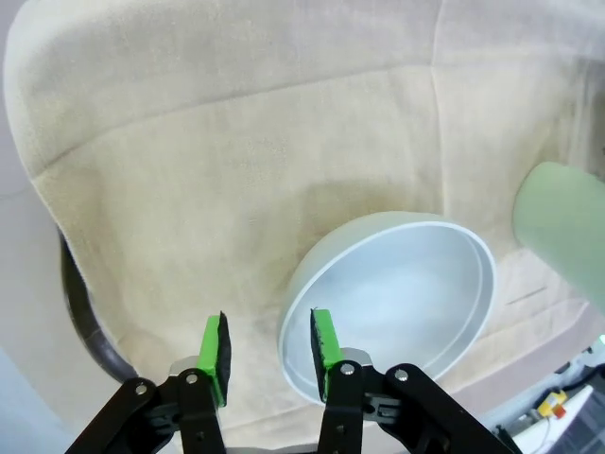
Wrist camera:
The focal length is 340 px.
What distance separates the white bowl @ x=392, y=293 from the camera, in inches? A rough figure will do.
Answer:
~7 in
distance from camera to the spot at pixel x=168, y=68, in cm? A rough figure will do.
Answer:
~13 cm
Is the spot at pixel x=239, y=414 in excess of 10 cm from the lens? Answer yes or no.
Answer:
yes
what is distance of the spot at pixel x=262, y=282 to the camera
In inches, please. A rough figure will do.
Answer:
~7 in
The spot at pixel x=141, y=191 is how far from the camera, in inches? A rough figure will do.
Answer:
~6 in
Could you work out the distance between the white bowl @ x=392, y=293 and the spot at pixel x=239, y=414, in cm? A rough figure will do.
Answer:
~15 cm
